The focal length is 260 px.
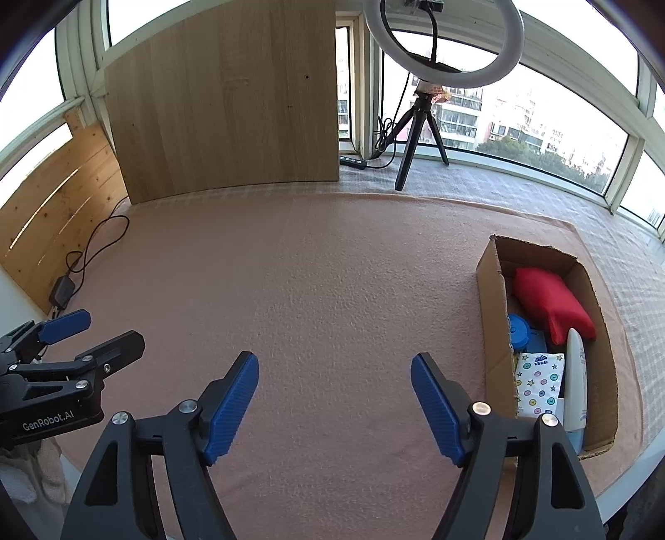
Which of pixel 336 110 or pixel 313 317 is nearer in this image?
pixel 313 317

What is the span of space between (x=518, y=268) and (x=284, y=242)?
32.9 cm

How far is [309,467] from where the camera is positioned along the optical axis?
0.192m

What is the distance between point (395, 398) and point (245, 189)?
1.496 feet

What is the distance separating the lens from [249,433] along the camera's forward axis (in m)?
0.211

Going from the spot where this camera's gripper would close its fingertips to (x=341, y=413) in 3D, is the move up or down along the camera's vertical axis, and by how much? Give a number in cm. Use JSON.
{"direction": "down", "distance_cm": 8.2}

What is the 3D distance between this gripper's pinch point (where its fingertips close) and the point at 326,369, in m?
0.130

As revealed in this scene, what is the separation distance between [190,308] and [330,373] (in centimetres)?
20.5

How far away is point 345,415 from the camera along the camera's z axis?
222 mm

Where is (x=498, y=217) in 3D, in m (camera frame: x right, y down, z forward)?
(0.303, -0.132, 0.391)

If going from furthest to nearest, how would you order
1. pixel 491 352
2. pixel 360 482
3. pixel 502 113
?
pixel 502 113, pixel 491 352, pixel 360 482

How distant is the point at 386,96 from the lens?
1.361 ft

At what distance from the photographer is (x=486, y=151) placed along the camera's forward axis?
1.690 feet

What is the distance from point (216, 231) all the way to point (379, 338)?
31.6 centimetres

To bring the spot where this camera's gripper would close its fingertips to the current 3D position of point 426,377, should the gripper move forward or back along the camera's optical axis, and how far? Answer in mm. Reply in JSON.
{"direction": "back", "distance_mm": 39}

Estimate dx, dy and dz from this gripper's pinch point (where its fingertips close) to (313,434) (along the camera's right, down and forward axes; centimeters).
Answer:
(-2.0, 10.0, 8.2)

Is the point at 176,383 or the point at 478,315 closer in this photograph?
the point at 176,383

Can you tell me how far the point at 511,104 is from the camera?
1.297 feet

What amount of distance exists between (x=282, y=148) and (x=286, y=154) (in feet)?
0.049

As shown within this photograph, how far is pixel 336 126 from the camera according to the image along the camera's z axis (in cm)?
39.0

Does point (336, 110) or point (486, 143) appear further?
point (486, 143)

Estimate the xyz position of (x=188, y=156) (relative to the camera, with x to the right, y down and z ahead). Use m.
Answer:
(-0.311, -0.282, 0.429)

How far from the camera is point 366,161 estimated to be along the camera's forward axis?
51.2 cm

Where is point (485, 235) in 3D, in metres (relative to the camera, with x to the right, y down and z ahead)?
(0.247, -0.087, 0.361)

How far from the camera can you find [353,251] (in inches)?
13.68

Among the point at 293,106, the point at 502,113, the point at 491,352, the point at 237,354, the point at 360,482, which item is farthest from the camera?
the point at 502,113

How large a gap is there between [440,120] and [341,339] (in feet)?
1.854
